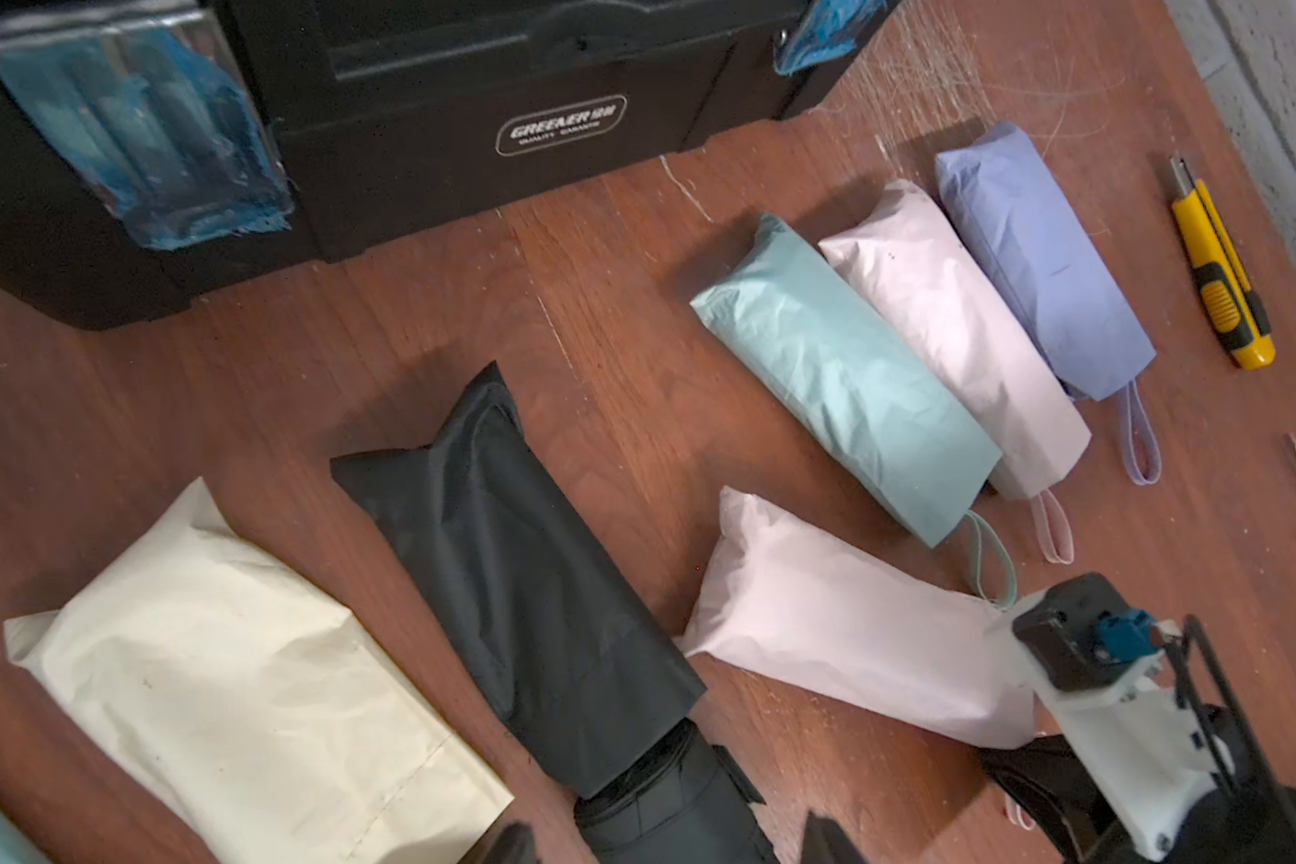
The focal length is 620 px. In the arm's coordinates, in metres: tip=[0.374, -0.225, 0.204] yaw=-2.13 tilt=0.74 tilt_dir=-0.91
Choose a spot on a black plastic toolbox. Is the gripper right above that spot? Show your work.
Black plastic toolbox: at (476, 67)
Where the gripper would land: (554, 717)
Gap right in the picture ≈ -0.041 m
Gap up in the picture ≈ 0.198 m
Picture right, in the arm's axes = (cos(yaw), sin(yaw)) = (cos(-2.13), sin(-2.13)) = (-0.531, -0.848)
Picture up, in the arm's axes = (-sin(yaw), cos(yaw)) = (0.848, -0.531)
Move = gap right × picture right + gap up × picture up = -0.041 × (-0.531, -0.848) + 0.198 × (0.848, -0.531) = (0.190, -0.070) m
Target = tip + move = (0.374, -0.225) + (0.190, -0.070) = (0.564, -0.295) m
Length of the move = √(0.190² + (-0.070)²) = 0.202 m
Lined up (within 0.02 m)? 0.202 ≥ 0.02, so no
